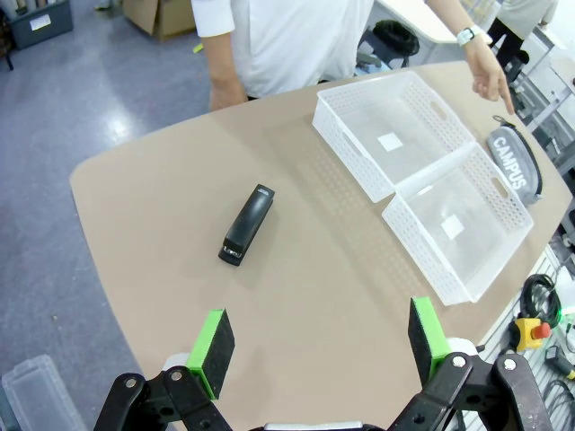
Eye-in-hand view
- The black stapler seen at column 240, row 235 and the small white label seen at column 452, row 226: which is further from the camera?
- the small white label
